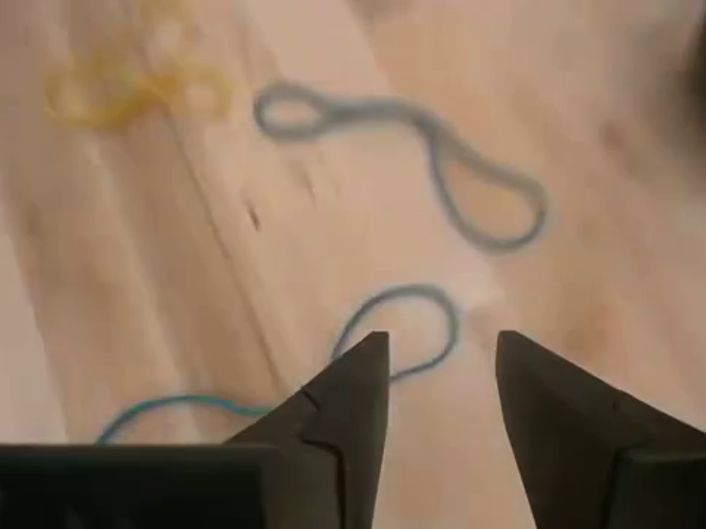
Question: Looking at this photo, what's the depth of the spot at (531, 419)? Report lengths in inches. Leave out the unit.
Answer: 3.3

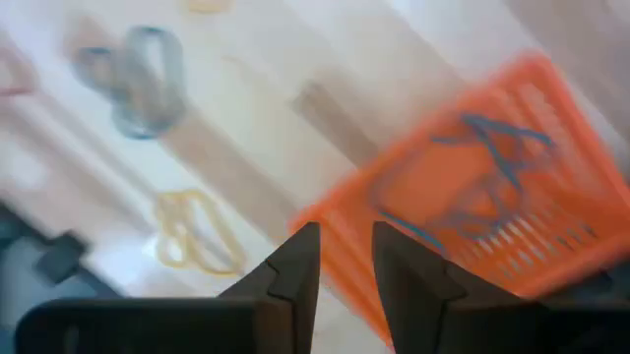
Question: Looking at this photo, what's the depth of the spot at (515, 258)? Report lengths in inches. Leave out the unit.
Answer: 8.2

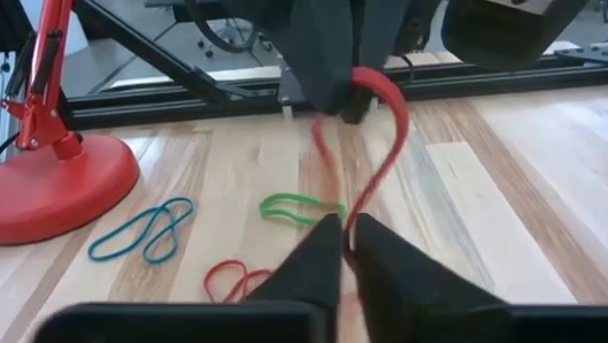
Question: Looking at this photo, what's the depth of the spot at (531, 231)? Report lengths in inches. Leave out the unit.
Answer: 10.8

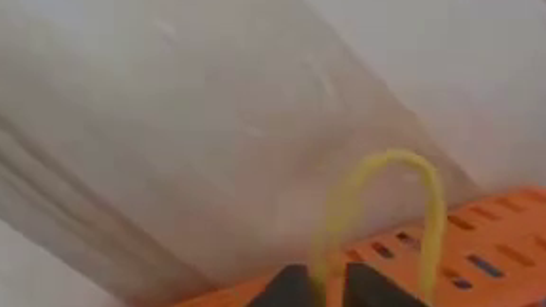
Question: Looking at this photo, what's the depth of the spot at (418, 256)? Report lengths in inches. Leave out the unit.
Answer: 5.5

